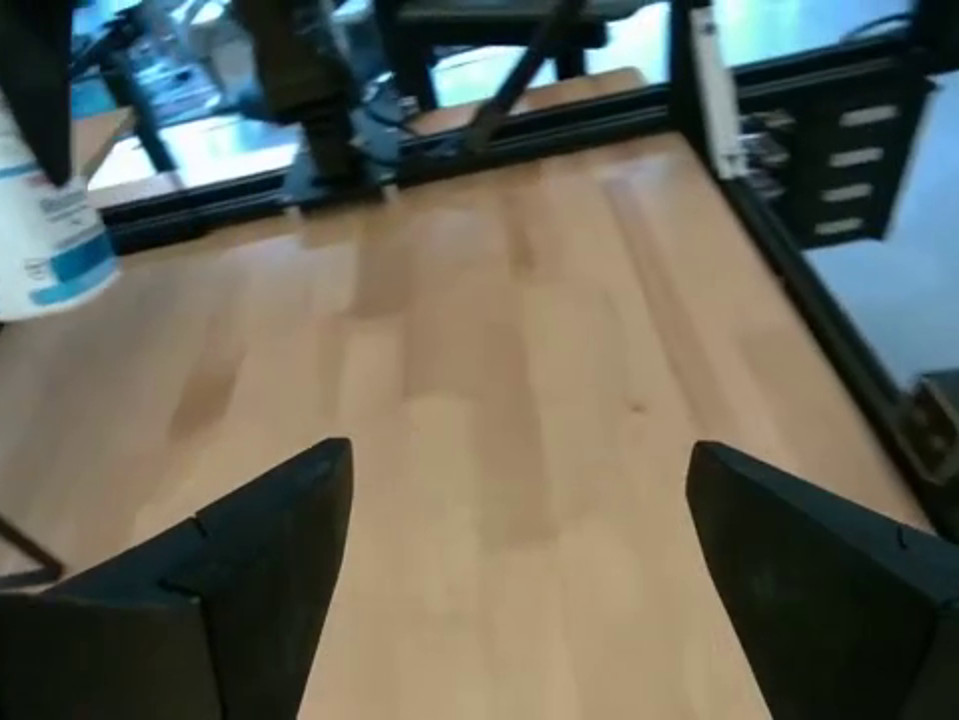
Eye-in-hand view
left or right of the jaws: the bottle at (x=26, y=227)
left

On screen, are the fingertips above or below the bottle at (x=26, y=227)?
below

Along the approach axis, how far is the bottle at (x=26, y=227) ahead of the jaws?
14.9 cm

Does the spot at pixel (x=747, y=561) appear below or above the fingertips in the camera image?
below

